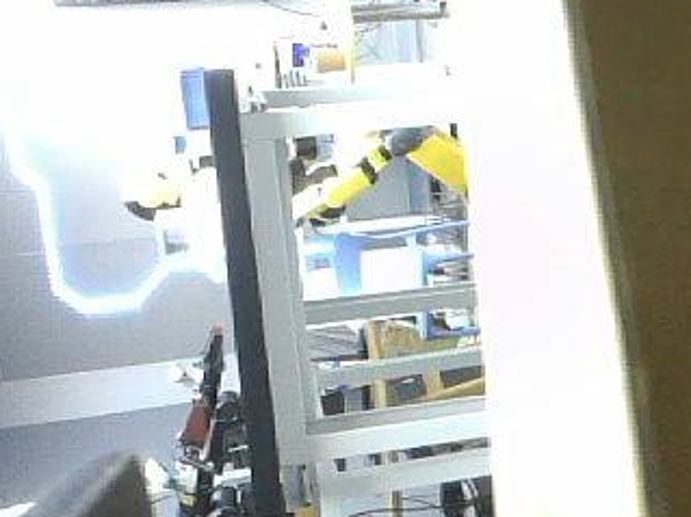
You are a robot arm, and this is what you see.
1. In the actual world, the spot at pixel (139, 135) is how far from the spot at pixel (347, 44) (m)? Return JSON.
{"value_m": 1.85}
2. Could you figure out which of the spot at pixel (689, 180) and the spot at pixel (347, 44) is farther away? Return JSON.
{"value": "spot at pixel (347, 44)"}
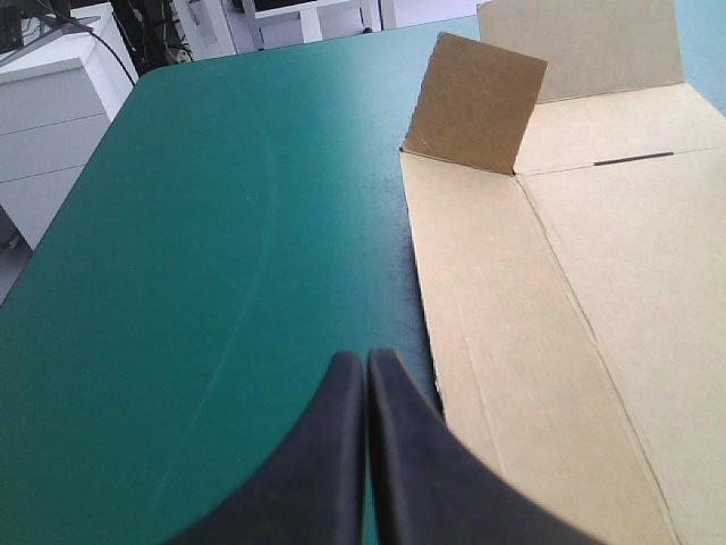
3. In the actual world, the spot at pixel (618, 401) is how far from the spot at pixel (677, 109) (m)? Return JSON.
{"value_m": 0.31}
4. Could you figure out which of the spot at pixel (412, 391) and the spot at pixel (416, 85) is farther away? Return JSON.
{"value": "spot at pixel (416, 85)"}
